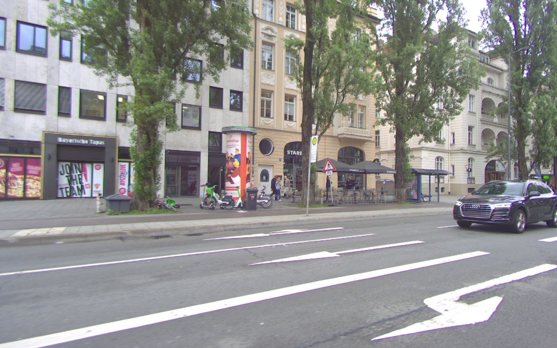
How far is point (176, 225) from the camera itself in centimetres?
943

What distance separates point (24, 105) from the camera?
1820cm

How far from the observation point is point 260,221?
10.9 metres

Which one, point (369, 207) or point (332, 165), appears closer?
point (369, 207)

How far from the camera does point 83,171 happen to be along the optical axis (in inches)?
783

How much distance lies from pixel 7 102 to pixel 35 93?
1.38 meters

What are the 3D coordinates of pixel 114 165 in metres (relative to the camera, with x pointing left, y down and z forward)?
(10.70, -0.55, 20.25)

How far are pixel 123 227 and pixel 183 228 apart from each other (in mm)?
1645

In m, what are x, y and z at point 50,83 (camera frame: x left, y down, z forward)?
(13.64, -5.19, 18.69)

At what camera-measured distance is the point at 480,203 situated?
10.1 m

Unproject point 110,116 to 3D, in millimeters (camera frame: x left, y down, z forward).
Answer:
(10905, -3592, 20229)

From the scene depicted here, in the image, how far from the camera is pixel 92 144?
19.7 meters

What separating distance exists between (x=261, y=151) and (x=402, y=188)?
12.8 meters

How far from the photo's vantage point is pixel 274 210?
1423 centimetres

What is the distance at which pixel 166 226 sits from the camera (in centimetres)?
926

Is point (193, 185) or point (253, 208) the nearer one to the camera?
point (253, 208)

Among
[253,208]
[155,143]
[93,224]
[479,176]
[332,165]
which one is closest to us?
[93,224]

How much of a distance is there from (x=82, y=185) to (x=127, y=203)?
8589 mm

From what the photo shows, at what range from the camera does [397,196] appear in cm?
2272

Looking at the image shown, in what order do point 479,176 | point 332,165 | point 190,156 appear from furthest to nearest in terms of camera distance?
point 479,176, point 190,156, point 332,165

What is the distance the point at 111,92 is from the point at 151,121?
29.5 feet

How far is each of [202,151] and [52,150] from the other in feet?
29.7

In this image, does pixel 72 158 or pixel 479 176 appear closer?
pixel 72 158
